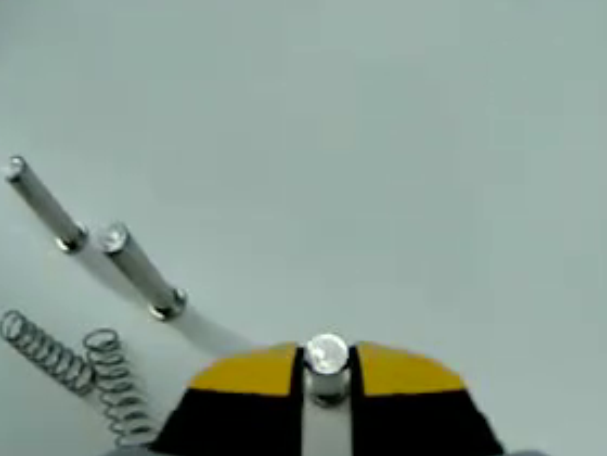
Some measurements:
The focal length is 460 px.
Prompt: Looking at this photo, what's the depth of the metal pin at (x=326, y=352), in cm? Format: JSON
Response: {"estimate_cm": 11.3}

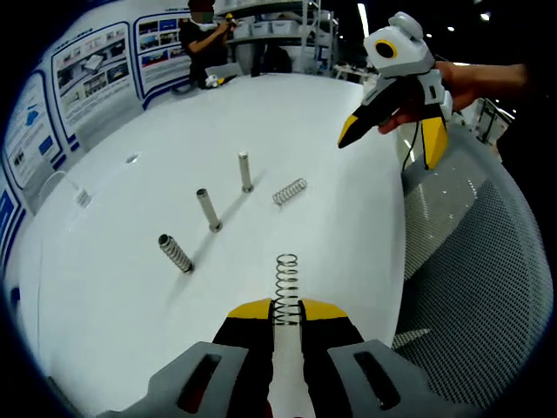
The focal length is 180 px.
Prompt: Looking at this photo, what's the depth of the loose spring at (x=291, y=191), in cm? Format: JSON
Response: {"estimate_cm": 24.6}

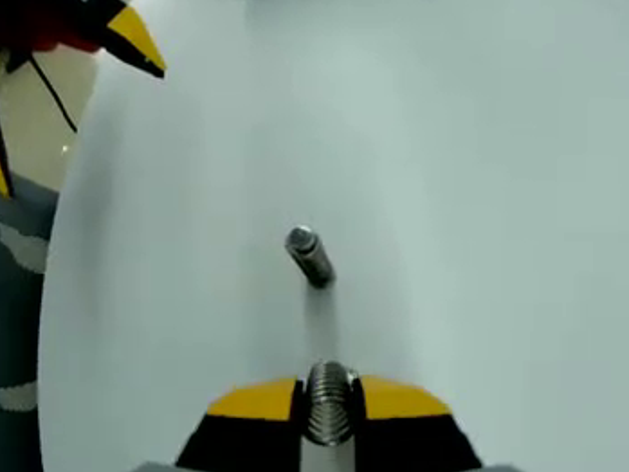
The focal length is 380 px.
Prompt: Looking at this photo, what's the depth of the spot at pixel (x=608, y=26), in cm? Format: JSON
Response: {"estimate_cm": 25.9}

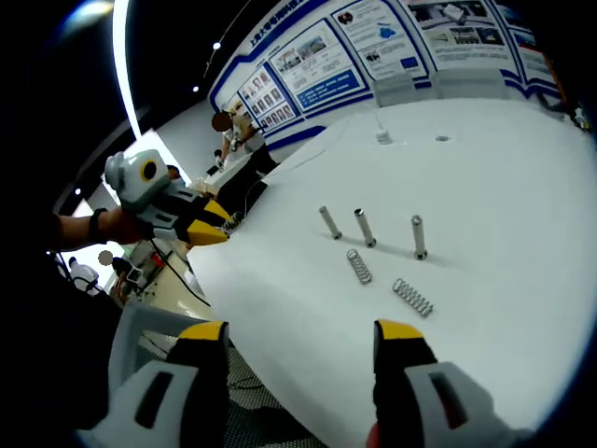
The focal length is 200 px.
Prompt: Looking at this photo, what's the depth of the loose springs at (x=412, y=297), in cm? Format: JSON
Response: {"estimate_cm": 16.5}

